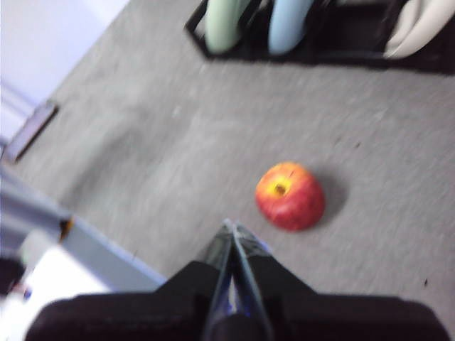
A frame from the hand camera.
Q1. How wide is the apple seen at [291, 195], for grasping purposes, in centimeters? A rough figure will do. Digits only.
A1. 7

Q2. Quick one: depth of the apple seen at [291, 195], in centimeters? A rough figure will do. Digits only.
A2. 32

